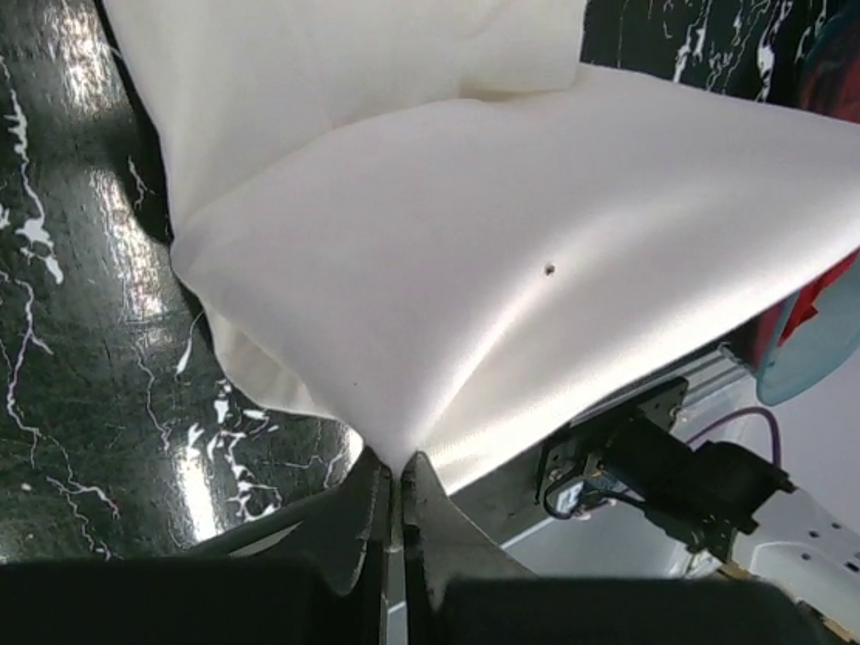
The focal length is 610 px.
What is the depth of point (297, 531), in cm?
8.8
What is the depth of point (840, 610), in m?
0.41
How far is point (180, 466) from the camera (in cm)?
31.5
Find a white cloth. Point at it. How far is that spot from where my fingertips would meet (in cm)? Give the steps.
Where the fingertips would meet: pixel (398, 455), depth ≈ 14.9 cm
White cloth: pixel (443, 274), depth ≈ 17.1 cm
Forward = object depth - fingertip depth = 17.1 - 14.9 = 2.2 cm
Right of the fingertips ≈ 1.2 cm
Down from the fingertips ≈ -4.8 cm
Straight-line distance = √(forward² + right² + down²) = √(2.2² + 1.2² + (-4.8)²) = 5.4 cm
